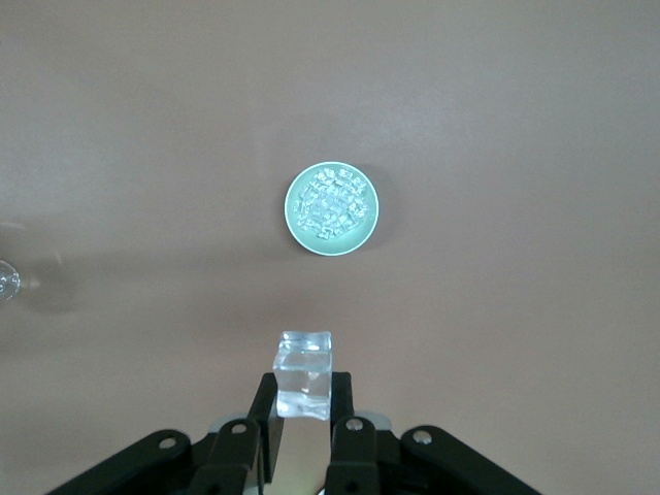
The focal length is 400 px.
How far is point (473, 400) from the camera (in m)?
0.681
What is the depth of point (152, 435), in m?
0.111
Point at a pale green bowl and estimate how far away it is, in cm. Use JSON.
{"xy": [337, 246], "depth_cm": 59.9}
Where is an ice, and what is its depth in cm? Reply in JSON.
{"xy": [303, 360], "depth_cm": 15.9}
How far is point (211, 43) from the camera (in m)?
0.582
